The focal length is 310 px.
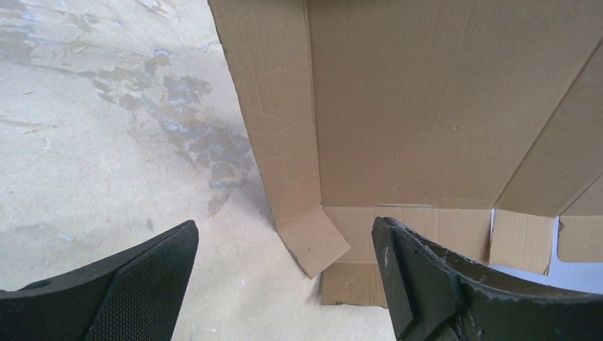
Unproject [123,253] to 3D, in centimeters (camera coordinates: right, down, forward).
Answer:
(-6.0, 2.7, 10.0)

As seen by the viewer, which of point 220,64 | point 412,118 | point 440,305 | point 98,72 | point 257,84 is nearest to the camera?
point 440,305

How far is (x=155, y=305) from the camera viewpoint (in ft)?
0.345

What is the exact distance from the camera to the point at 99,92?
0.874 feet

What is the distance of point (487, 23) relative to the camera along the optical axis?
0.196 m

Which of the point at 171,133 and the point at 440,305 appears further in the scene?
the point at 171,133

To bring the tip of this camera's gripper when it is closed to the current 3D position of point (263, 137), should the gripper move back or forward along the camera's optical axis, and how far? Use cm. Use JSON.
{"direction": "forward", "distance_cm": 7.0}

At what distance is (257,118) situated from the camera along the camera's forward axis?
0.672ft

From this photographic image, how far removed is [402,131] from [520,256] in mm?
215

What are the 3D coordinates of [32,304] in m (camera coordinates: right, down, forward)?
(-0.052, 0.025, 0.058)

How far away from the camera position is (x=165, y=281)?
11.2cm

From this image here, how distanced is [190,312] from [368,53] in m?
0.227

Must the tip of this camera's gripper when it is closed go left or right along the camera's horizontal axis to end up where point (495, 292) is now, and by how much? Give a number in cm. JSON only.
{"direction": "right", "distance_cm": 4.8}

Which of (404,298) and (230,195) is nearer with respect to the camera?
(404,298)

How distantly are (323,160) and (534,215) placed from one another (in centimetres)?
25.1

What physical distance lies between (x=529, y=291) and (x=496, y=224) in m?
0.323

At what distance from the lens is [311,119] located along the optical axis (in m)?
0.249

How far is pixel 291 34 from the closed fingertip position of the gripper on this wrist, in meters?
0.118

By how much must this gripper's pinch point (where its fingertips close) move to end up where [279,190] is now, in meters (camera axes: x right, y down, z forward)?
(-0.016, -0.009, 0.124)

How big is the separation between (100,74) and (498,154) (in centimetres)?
37.1

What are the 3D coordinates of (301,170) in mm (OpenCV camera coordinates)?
(-4, -2, 279)

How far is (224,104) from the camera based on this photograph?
0.365 m

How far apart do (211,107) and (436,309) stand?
1.046 feet

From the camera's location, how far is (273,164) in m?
0.244

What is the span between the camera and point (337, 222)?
0.355 metres

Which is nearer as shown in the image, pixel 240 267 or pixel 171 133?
pixel 240 267

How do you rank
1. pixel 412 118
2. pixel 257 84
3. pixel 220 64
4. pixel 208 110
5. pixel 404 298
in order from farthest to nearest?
pixel 220 64, pixel 208 110, pixel 412 118, pixel 257 84, pixel 404 298
